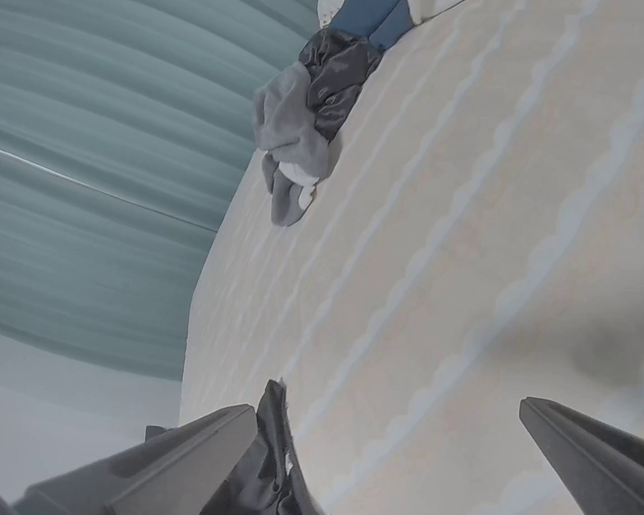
**From where the camera is, is the spot at <175, 93> the more distant one compared to the spot at <172, 285>?
Options: No | Yes**
No

**At what distance from the camera does the spot at <461, 192> appear?
Options: 18.2 cm | 27.6 cm**
18.2 cm

**What's the depth to the spot at <421, 148>?
Options: 23.6 cm | 13.9 cm | 8.2 cm | 4.8 cm**
23.6 cm

**dist the spot at <415, 390> to the spot at <346, 279>?
Options: 13.2 cm | 3.0 cm | 6.3 cm**
13.2 cm

**Determine the additional camera distance of the spot at <121, 226> over the spot at <415, 390>.
Options: 146.7 cm | 208.8 cm**
146.7 cm

